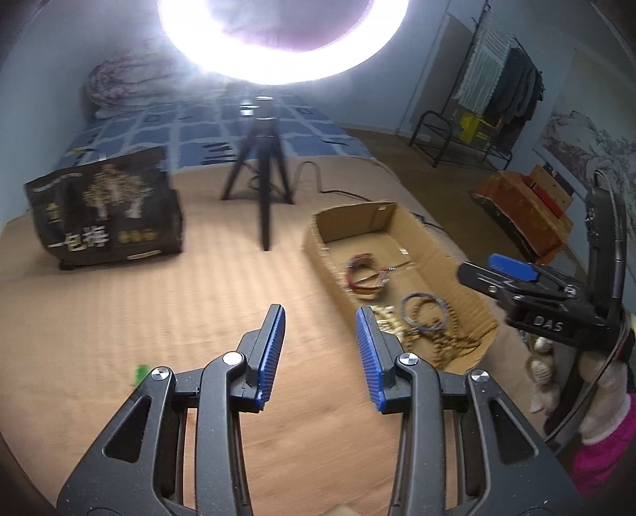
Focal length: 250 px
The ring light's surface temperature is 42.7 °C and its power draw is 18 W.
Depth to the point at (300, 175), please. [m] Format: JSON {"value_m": 0.483}
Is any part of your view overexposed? Yes, the glowing ring at the top is washed out to white.
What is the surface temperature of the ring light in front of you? The ring light's surface temperature is 42.7 °C.
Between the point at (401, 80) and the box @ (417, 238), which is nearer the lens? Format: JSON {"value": "box @ (417, 238)"}
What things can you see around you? Ring light, tripod, black bag, cardboard box, jewellery, bed, clothes rack, grippers
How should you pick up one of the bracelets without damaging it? Grip it gently and lift slowly
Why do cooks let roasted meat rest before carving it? So it keeps its juices
